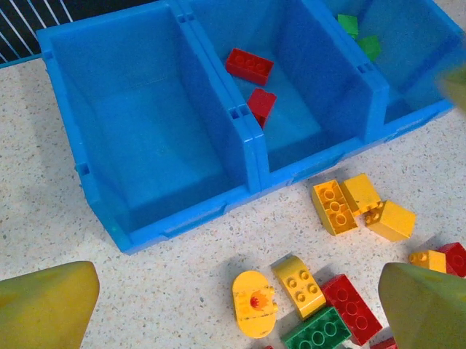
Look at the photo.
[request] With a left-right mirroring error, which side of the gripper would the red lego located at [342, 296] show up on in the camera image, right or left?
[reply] Left.
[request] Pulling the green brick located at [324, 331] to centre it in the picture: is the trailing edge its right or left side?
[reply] Right.
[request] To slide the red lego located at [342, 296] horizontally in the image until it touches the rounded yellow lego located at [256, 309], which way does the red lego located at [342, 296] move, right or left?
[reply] Left.
